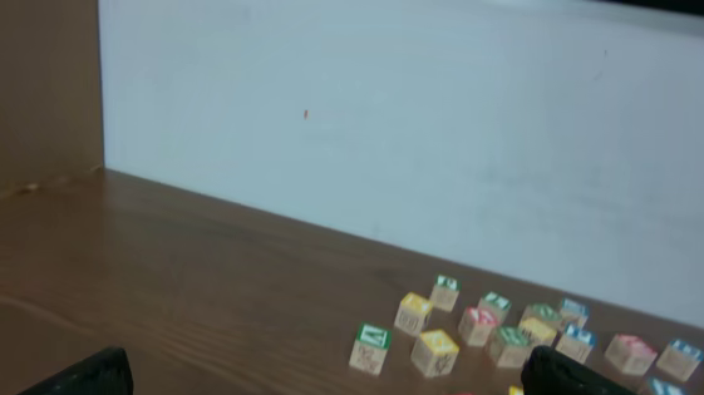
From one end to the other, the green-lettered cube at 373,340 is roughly 4cm.
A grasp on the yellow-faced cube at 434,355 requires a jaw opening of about 5cm.
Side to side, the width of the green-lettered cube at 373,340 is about 3cm.
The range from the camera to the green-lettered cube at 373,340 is 37cm.
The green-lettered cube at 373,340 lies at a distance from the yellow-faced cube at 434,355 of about 6cm.
